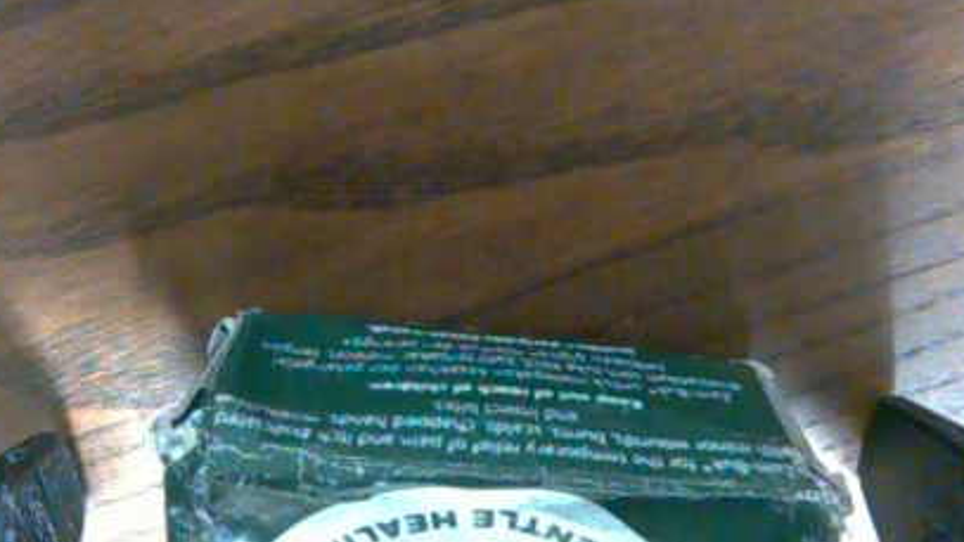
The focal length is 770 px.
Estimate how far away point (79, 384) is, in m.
0.095
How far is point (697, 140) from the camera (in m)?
0.083
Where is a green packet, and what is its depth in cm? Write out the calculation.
Location: (436, 481)
Edge pixels: (167, 473), (823, 470)
Size in pixels = √((823 − 167)² + (473 − 470)²) = 656 px
Actual size ≈ 6.2 cm
Distance = focal length × actual size ÷ size in pixels = 770 × 6.2 ÷ 656 = 7.3 cm
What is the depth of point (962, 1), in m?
0.078
